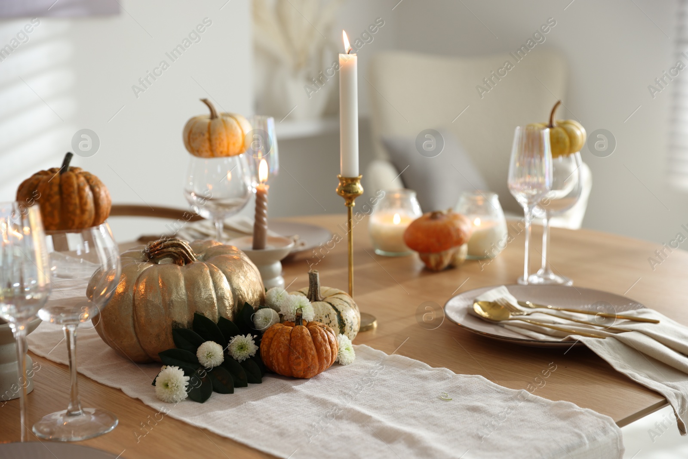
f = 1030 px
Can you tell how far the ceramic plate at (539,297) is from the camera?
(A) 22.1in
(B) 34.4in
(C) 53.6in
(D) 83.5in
C
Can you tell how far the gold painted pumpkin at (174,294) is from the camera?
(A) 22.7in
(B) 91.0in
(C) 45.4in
C
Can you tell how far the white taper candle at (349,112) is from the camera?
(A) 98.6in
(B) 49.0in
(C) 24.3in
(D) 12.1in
B
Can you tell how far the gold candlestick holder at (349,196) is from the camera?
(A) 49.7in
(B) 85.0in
A
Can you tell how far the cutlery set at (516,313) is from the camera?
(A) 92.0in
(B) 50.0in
B
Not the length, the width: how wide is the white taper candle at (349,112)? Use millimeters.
22mm.
